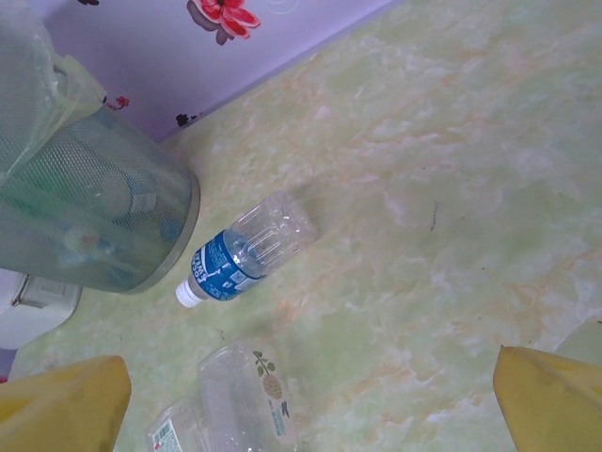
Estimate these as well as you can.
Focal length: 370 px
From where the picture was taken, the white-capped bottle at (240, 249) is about 35.2 centimetres away.
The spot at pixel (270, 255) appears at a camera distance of 35.5 centimetres.
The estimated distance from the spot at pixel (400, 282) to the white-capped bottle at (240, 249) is 15.1 centimetres.
